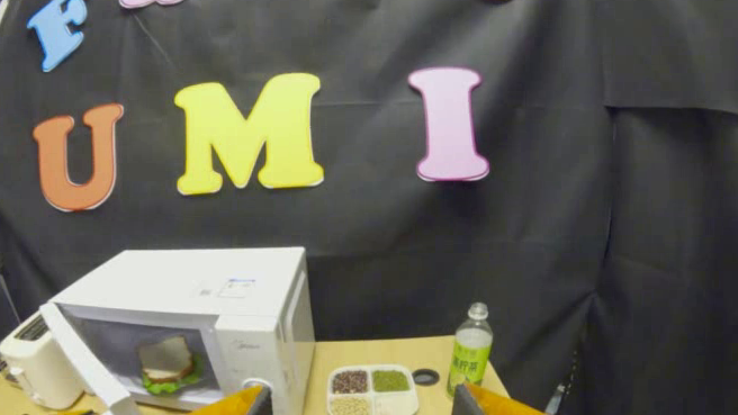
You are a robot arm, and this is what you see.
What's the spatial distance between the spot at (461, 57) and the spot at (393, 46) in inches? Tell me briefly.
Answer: I'd say 6.3 in.
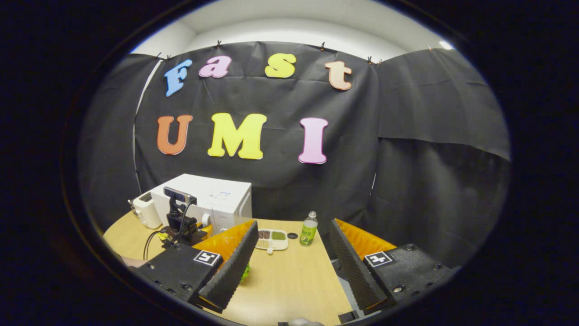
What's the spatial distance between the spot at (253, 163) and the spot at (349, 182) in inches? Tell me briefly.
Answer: I'd say 24.3 in.
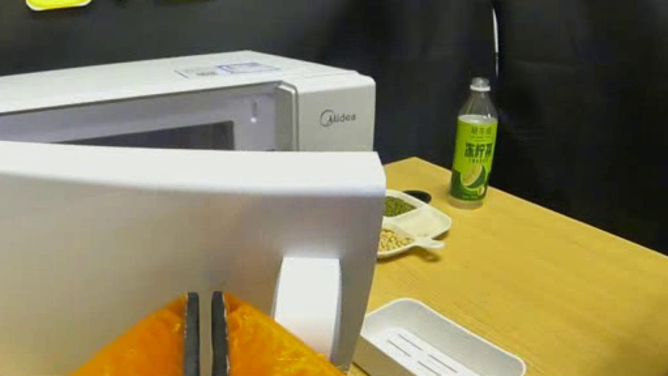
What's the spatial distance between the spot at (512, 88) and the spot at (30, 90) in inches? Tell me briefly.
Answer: I'd say 37.1 in.
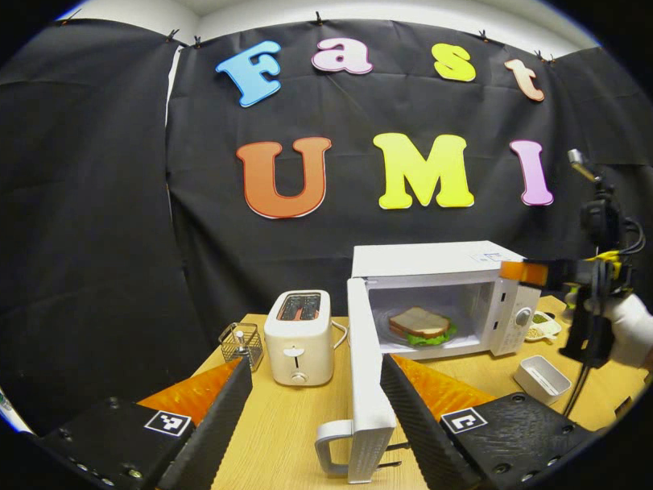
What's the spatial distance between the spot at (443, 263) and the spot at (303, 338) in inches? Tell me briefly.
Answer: I'd say 12.2 in.
